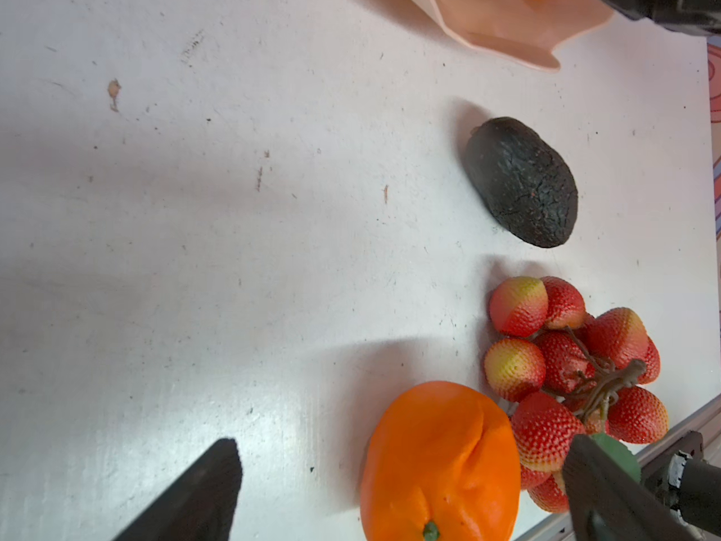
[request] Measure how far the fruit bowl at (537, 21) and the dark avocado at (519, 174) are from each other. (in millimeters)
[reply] about 95 millimeters
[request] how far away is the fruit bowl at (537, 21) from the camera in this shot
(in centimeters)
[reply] about 23.9 centimeters
